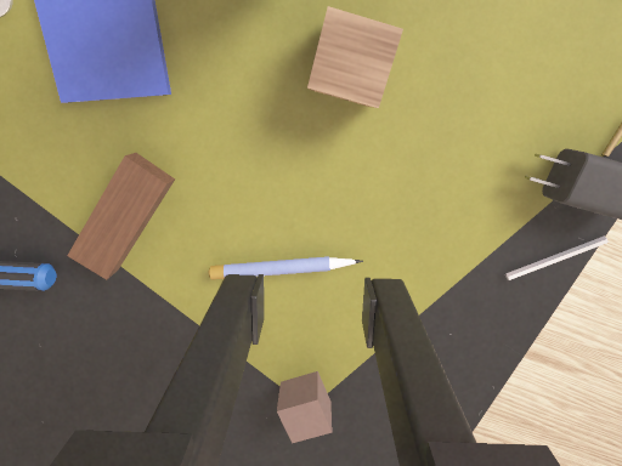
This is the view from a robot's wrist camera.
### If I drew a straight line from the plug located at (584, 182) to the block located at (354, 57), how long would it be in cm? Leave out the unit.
13.8

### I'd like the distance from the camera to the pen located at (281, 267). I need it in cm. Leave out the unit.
24.4

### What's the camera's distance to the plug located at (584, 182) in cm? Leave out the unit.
20.6

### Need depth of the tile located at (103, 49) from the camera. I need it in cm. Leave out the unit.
20.9

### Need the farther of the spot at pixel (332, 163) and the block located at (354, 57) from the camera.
spot at pixel (332, 163)

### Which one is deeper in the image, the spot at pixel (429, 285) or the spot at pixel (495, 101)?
spot at pixel (429, 285)

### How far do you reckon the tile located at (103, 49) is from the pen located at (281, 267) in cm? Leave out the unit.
15.5

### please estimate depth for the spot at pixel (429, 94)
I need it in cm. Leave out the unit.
21.8

